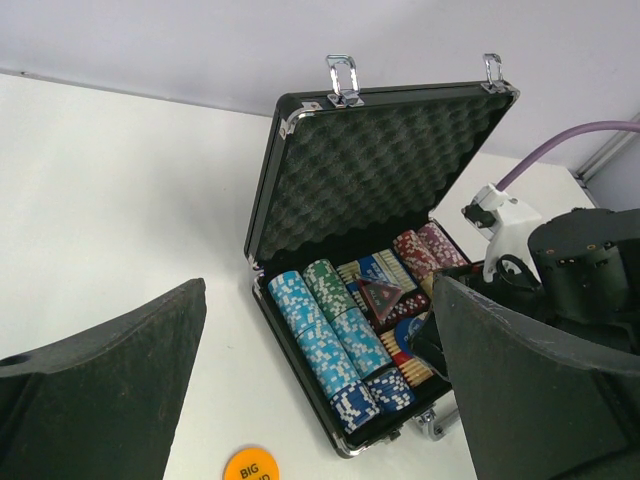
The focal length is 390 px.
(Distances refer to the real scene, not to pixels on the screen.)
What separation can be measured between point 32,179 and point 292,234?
1.050 ft

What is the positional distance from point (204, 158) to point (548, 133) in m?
0.697

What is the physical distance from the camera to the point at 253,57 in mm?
605

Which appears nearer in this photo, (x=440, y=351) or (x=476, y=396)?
(x=476, y=396)

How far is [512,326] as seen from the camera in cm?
9.5

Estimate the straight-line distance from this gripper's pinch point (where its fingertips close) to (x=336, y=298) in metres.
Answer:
0.283

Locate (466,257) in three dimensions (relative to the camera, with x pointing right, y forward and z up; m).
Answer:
(0.200, 0.545, -0.020)

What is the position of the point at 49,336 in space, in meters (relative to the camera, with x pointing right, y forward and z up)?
(-0.258, 0.364, -0.088)

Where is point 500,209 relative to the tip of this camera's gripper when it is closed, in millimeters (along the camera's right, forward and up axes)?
(149, 173, 45)

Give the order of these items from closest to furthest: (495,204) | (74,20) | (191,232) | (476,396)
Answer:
(476,396)
(495,204)
(191,232)
(74,20)

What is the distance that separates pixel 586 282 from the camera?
23.3 centimetres

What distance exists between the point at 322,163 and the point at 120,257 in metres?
0.253

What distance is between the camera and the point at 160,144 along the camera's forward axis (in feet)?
1.820

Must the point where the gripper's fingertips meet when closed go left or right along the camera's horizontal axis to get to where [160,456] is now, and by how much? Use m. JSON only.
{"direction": "left", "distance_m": 0.044}

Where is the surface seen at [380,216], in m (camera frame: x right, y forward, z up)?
(0.075, 0.512, 0.035)

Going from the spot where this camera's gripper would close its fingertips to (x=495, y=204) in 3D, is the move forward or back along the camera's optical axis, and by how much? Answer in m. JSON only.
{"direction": "forward", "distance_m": 0.175}

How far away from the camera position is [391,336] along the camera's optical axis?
0.441m

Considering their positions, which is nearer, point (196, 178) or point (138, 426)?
point (138, 426)

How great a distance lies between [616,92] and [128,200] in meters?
0.884

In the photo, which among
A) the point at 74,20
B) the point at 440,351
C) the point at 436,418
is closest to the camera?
the point at 440,351

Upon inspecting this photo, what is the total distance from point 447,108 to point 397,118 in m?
0.066

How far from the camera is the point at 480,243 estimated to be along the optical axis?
2.061ft

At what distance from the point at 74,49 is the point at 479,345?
0.685 metres

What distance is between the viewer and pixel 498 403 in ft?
0.315

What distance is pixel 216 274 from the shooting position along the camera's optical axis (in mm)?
455

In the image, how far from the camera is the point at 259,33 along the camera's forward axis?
1.892 feet
